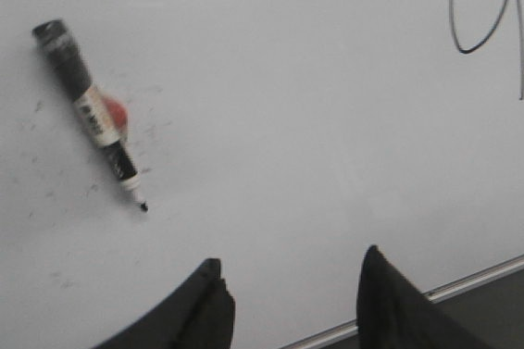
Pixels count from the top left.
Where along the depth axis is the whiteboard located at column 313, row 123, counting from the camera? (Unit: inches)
14.5
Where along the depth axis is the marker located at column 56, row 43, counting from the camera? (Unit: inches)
10.6
